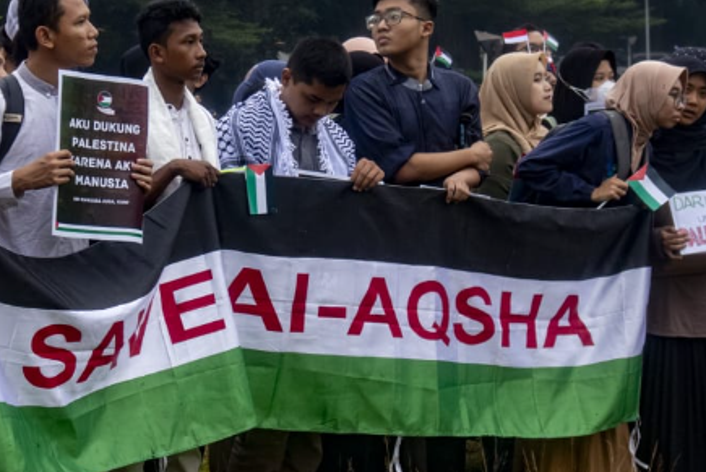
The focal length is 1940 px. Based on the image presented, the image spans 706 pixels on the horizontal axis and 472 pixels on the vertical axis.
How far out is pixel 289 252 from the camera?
7.24m

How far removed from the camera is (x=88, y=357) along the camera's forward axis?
6.43m

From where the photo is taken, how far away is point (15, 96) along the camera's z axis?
6490 millimetres

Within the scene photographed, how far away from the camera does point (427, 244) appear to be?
298 inches

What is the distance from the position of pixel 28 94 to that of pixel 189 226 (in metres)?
0.79

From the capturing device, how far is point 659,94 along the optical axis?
806cm

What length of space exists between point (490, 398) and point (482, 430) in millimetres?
136

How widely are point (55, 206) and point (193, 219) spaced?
0.81 m

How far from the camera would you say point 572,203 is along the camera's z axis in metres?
8.09

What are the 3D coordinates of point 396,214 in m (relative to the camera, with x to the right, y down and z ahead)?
(0.17, -0.08, 7.49)

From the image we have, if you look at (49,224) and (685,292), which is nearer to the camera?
(49,224)

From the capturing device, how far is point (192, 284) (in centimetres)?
692

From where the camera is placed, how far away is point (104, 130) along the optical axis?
6.31 metres

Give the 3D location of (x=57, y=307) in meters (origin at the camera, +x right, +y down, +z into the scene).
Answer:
(-0.97, 0.24, 6.34)

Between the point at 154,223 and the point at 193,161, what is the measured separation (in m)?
0.27

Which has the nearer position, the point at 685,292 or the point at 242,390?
the point at 242,390

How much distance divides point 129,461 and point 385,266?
4.72 feet

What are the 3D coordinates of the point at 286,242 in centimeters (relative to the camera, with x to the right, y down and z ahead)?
(-25, 2, 724)

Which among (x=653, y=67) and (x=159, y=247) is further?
(x=653, y=67)

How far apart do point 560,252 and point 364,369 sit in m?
1.08

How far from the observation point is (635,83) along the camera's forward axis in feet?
26.6
